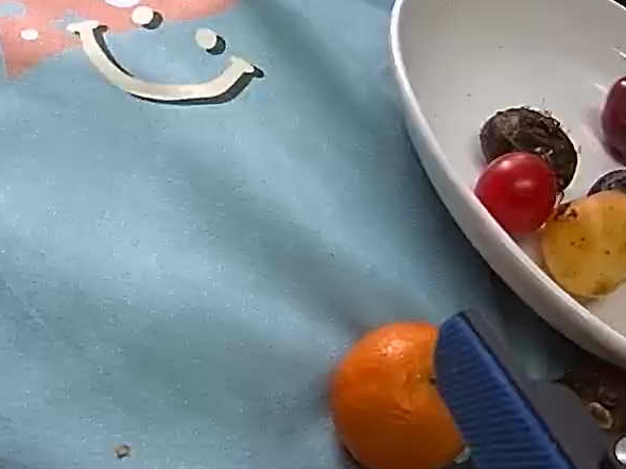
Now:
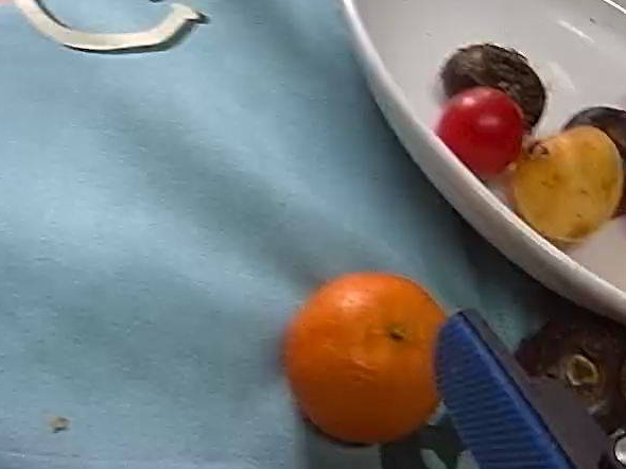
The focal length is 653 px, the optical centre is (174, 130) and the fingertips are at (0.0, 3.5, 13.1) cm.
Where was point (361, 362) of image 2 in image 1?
[402, 403]
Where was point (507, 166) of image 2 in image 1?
[538, 225]
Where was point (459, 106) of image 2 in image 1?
[497, 169]
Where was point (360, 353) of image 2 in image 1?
[401, 395]
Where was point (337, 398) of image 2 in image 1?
[377, 435]
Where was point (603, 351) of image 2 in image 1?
[617, 400]
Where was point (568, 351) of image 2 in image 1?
[585, 399]
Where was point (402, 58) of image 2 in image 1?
[444, 118]
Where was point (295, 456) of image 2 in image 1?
out of view
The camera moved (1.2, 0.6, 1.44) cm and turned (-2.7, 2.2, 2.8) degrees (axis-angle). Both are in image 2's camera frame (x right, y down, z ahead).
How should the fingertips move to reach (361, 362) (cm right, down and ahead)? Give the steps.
In image 1: (402, 403)
Lens distortion: too large to triangulate
Depth by eye ≈ 14.1 cm
Right of the camera ≈ 4.4 cm
Down from the camera ≈ 5.4 cm
Offset = (right, down, depth) − fingertips = (4.4, 5.4, 14.1) − (0.0, 3.5, 13.1) = (4.4, 1.9, 1.0) cm
Between the fingers? no
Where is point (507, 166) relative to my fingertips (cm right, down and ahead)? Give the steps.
In image 1: (538, 225)
Lens distortion: too large to triangulate
Depth by eye ≈ 19.5 cm
Right of the camera ≈ 11.0 cm
Down from the camera ≈ 1.2 cm
Offset = (right, down, depth) − fingertips = (11.0, 1.2, 19.5) − (0.0, 3.5, 13.1) = (11.0, -2.3, 6.4) cm
Between the fingers? no
